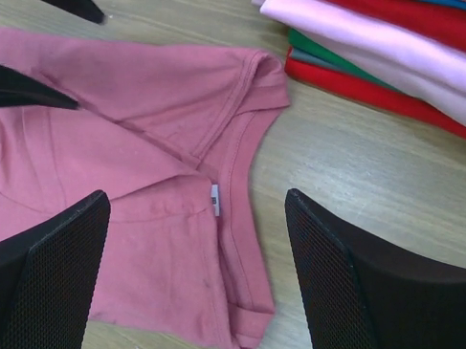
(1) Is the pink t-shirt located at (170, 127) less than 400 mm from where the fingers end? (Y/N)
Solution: Y
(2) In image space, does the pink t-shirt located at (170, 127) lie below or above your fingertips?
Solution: above
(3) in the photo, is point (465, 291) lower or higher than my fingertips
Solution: lower
